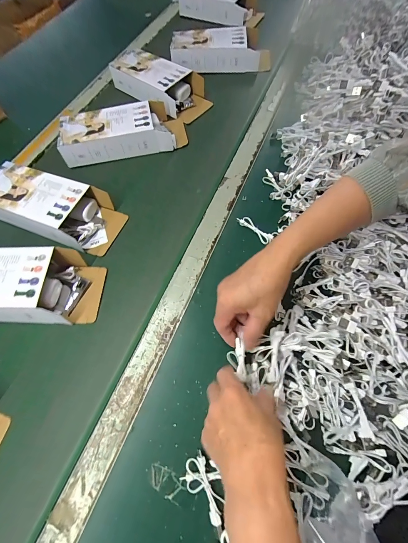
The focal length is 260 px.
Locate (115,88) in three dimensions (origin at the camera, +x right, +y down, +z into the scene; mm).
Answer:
(-226, -467, 667)

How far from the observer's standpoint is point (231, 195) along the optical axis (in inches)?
19.20

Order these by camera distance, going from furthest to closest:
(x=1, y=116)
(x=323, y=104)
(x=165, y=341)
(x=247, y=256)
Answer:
(x=1, y=116) → (x=323, y=104) → (x=247, y=256) → (x=165, y=341)

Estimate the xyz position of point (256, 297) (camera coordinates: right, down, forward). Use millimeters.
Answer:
(58, 29, 291)

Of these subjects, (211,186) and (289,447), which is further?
(211,186)

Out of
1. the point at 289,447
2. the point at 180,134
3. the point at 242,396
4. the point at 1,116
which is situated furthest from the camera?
the point at 1,116

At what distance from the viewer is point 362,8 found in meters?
0.570

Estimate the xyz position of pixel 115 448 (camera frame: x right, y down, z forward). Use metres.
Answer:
(-0.109, 0.217, 0.320)

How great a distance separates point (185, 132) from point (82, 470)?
606 millimetres

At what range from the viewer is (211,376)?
1.128 ft

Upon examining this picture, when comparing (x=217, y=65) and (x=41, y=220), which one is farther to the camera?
(x=217, y=65)

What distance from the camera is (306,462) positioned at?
28.7 centimetres

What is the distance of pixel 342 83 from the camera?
0.422m

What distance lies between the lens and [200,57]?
64.4 cm

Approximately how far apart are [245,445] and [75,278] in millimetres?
349

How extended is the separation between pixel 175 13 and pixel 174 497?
1.134m

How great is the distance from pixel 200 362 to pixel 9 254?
1.089 ft

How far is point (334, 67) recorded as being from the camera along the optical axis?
1.756 ft

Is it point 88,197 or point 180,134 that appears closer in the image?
point 88,197

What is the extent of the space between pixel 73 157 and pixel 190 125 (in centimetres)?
25.4

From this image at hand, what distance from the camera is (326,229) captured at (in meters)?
0.289

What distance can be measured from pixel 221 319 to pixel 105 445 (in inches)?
8.33

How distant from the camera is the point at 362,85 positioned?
43.1cm
